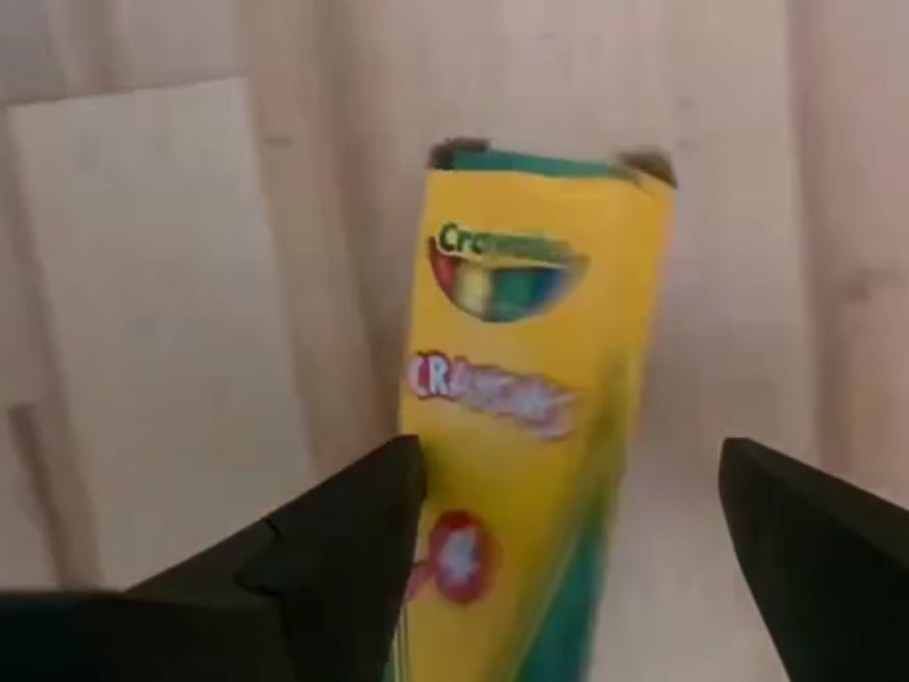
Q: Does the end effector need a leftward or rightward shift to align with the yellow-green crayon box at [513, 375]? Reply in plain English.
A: Aligning the TCP with the yellow-green crayon box at [513, 375] requires a shift to the left.
